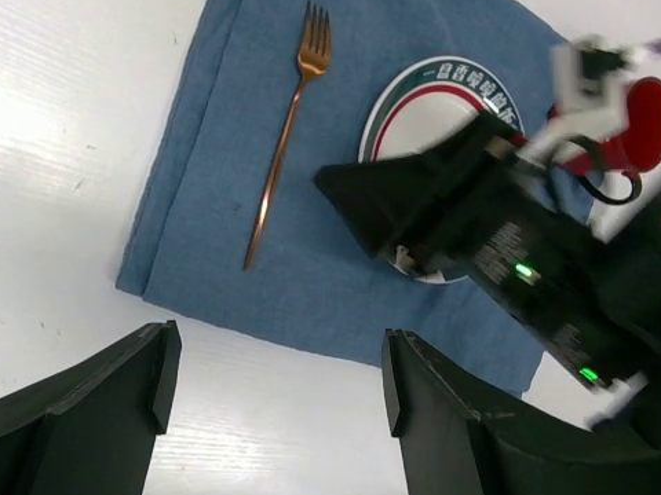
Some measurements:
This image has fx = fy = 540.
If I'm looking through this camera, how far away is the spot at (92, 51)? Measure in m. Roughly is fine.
Somewhere near 0.35 meters.

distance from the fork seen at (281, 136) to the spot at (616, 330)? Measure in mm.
Looks like 267 millimeters.

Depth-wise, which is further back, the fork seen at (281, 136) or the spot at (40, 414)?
The fork seen at (281, 136) sits farther back.

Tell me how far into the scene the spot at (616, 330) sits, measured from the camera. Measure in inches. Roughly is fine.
Maybe 10 inches.

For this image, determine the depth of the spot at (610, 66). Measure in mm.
277 millimeters from the camera.

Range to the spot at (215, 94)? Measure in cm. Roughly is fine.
Close to 39 centimeters.

